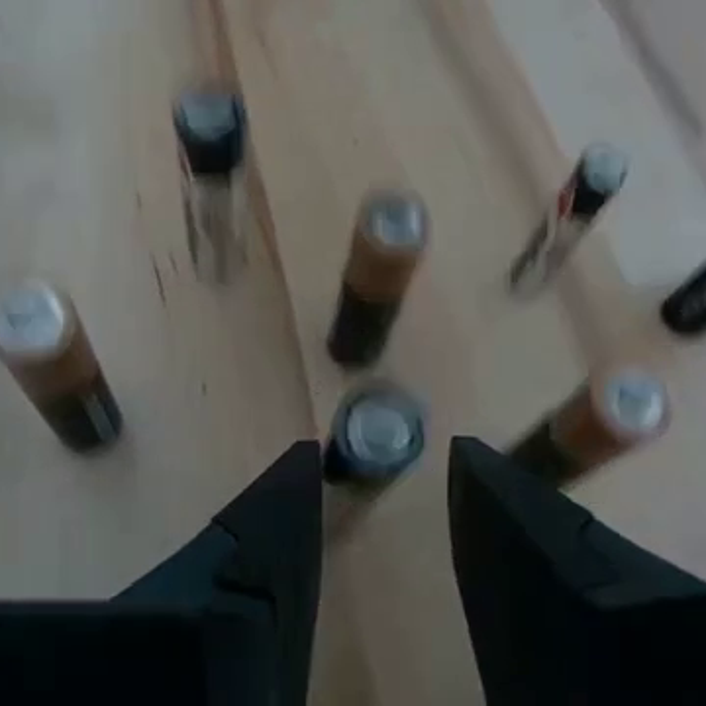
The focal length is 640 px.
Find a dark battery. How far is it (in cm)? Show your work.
Pixel: (373, 450)
Edges: (330, 434), (422, 434)
Size in the image = 422 - 330 = 92 px
Actual size ≈ 1.4 cm
Depth = focal length × actual size / size in the image = 640 × 1.4 / 92 = 9.7 cm
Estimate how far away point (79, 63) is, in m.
0.19
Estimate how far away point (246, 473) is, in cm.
13.9
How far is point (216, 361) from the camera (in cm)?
15.0
